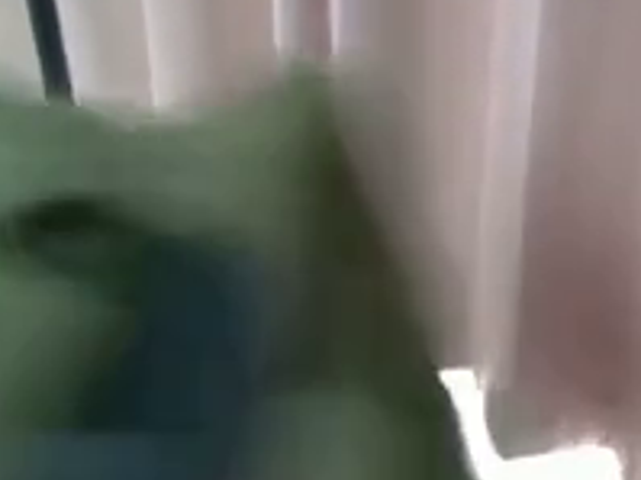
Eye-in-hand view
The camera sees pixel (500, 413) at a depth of 1.044 m.
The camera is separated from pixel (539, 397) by 0.984 m.
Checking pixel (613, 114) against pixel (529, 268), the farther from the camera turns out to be pixel (529, 268).
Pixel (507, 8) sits 0.744 m from the camera.
